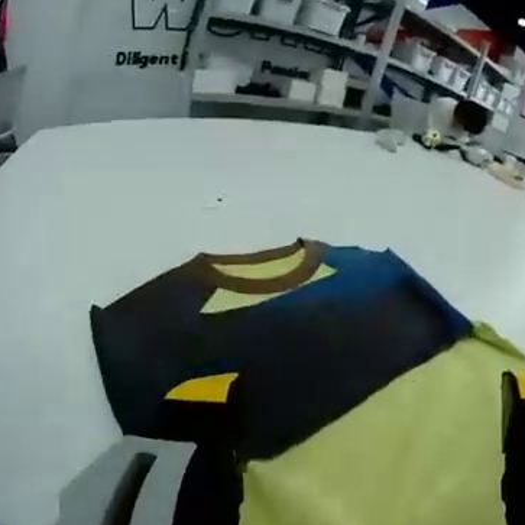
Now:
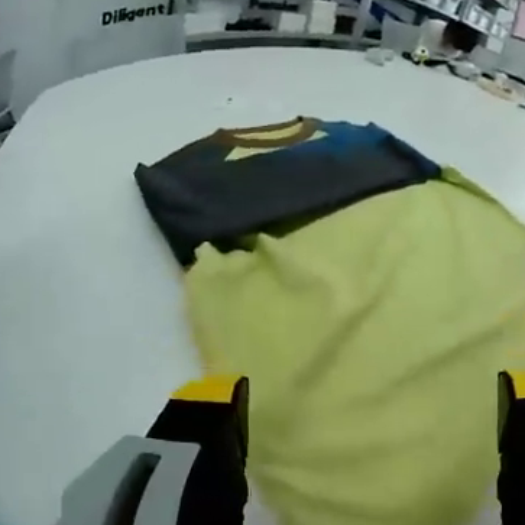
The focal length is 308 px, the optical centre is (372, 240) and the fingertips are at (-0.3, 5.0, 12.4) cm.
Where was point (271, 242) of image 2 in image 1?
[265, 470]
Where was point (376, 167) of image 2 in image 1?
[395, 329]
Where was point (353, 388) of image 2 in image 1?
out of view
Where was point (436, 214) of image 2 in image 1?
[468, 397]
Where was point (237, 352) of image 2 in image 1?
out of view
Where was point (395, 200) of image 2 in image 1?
[419, 382]
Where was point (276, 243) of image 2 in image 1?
[272, 469]
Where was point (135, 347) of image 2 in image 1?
out of view
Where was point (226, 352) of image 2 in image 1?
out of view
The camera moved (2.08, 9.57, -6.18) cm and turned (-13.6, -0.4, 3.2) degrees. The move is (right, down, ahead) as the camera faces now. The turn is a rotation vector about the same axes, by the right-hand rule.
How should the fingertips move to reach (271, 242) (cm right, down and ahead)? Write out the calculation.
Same point in image 1: (265, 470)
Lens distortion: too large to triangulate
Depth by eye ≈ 21.4 cm
Right of the camera ≈ -7.3 cm
Down from the camera ≈ 0.1 cm
From the fingertips = (right, down, depth) - fingertips = (-7.3, 0.1, 21.4) - (-0.3, 5.0, 12.4) = (-7.0, -4.9, 9.0) cm
Between the fingers? no
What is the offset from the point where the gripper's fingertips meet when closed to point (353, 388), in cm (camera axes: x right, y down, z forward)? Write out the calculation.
Same point in image 1: out of view, so can't triangulate
Depth by eye ≈ 15.8 cm
Right of the camera ≈ -1.1 cm
Down from the camera ≈ 8.3 cm
From the fingertips = (right, down, depth) - fingertips = (-1.1, 8.3, 15.8) - (-0.3, 5.0, 12.4) = (-0.8, 3.3, 3.4) cm
Between the fingers? no
